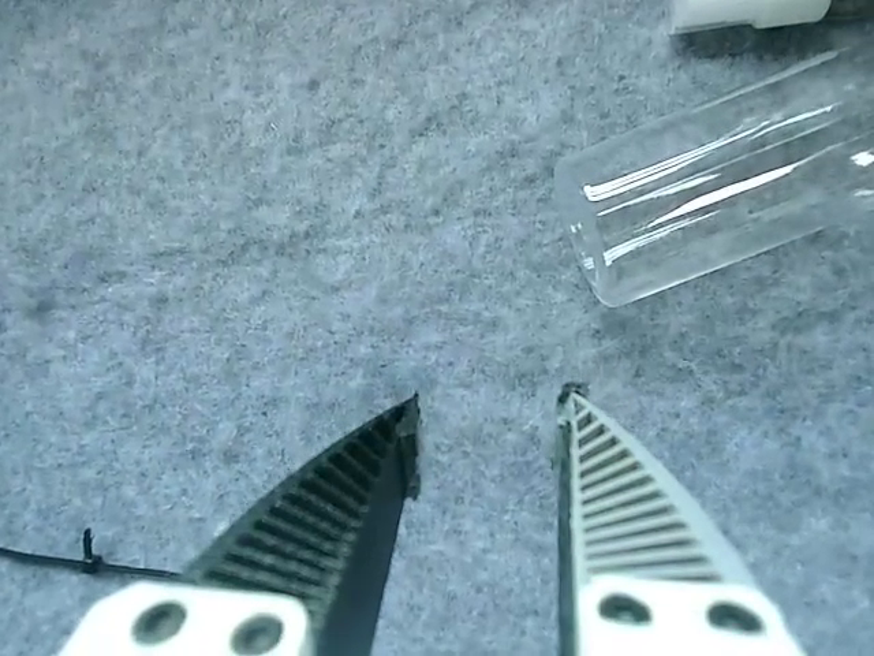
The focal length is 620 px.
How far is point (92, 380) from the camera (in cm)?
20.8
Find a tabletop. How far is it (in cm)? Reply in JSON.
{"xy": [206, 207], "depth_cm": 20.9}
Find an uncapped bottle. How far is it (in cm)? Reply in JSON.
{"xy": [725, 207], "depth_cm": 18.2}
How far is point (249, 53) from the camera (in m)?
0.215
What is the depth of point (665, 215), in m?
0.184
